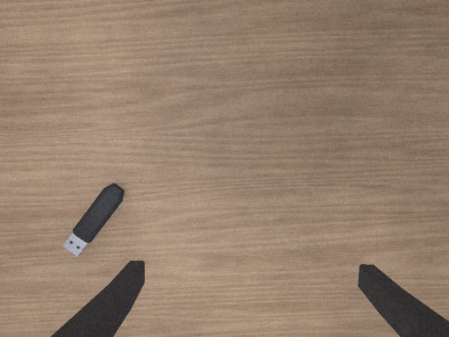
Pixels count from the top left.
Question: Lining up with the spot at (x=441, y=119) — what's the left/right and up/down move for the gripper?
Answer: right: 0.125m; up: 0.056m

Question: fingertips to the USB stick at (x=95, y=218) under 0.3m? Answer yes or no.
Answer: yes

Question: how much further does the gripper need to advance to be level with the spot at (x=130, y=250)
Answer: about 0.098m

Question: distance camera the spot at (x=441, y=119)
Answer: about 0.224m

Question: Identify whether the end effector should move up or down in the wrist image to point at the spot at (x=63, y=114).
Answer: up

Question: need to line the fingers up with the spot at (x=130, y=250), which way, left or right?
Answer: left

Question: Left of the end effector or right of it, where's the spot at (x=63, y=114)?
Answer: left

